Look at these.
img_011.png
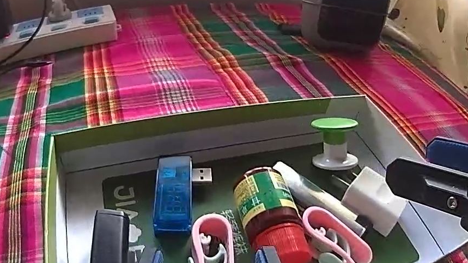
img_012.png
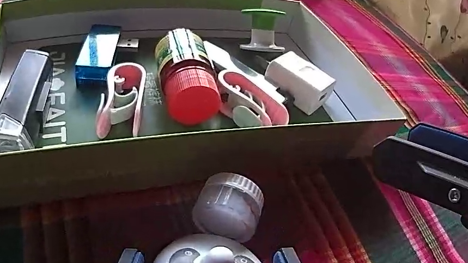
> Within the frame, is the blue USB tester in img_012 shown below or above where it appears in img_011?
above
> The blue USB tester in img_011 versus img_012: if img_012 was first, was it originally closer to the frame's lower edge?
no
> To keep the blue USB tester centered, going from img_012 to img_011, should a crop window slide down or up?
down
